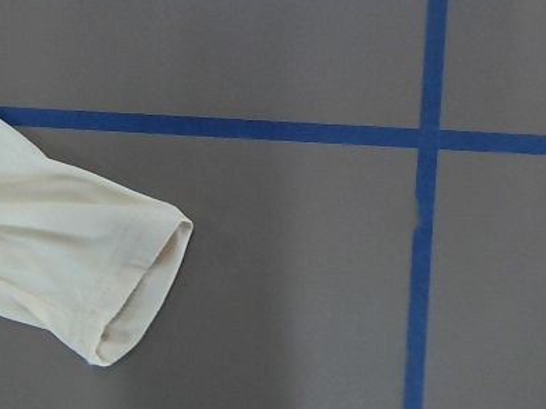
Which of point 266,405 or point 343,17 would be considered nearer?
point 343,17

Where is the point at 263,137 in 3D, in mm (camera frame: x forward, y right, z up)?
(327, -5, 34)

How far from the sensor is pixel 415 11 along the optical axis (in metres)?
0.314

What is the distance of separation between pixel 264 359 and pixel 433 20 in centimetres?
19.4

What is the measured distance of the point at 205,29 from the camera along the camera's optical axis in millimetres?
324

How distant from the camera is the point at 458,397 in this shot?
0.330m

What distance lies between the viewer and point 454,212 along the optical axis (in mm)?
322

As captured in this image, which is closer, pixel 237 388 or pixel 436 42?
pixel 436 42

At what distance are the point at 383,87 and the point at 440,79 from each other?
1.11 inches

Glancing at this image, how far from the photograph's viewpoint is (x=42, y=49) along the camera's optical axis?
33.3 cm

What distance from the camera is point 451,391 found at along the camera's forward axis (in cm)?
33.0

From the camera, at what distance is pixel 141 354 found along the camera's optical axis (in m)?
0.344

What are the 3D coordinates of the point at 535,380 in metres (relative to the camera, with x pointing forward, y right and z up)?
(0.326, 0.132, -0.088)

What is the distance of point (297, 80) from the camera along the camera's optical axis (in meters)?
0.322

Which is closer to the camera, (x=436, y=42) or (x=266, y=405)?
(x=436, y=42)

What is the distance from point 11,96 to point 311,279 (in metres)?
0.186

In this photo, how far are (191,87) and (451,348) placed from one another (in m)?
0.188

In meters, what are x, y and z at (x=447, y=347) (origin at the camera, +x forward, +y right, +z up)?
(0.328, 0.088, -0.072)

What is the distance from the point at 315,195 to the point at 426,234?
59 mm

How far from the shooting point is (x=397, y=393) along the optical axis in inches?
13.10

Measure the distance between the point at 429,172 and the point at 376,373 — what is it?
0.107 meters
